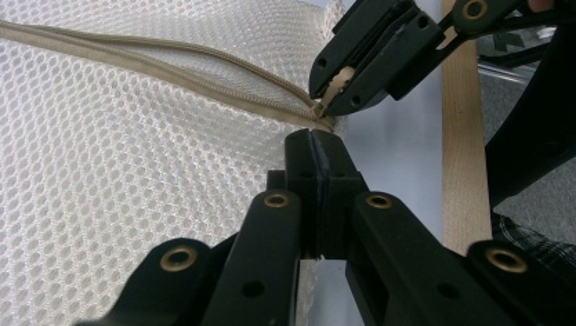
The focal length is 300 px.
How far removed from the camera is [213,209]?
98mm

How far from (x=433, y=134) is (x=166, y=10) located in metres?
0.134

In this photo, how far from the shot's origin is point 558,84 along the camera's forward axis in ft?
0.655

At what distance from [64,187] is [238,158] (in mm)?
57

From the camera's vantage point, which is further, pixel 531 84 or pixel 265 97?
pixel 531 84

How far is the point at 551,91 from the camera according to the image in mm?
206

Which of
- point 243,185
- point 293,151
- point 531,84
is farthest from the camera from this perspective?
point 531,84

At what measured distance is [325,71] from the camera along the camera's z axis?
0.097m

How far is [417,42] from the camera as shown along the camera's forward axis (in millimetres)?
82

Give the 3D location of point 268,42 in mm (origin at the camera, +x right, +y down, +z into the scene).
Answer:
(-9, -54, 134)

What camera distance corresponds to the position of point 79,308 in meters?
0.082

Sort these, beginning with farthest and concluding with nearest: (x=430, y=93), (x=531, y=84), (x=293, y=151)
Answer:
(x=531, y=84) → (x=430, y=93) → (x=293, y=151)

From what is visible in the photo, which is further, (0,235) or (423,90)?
(423,90)

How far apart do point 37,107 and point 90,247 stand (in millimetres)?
58

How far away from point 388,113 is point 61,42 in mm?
139

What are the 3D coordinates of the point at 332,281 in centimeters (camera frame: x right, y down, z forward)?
(1.4, 3.9, 9.8)

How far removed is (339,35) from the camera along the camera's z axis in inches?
3.72

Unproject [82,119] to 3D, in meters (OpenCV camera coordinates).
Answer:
(-0.074, -0.016, 0.107)

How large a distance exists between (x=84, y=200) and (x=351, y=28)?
0.100 metres

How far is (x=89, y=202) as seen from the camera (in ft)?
0.314

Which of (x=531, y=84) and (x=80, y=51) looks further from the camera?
(x=531, y=84)

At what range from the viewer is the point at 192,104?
11.1 cm

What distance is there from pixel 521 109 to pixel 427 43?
0.210 metres
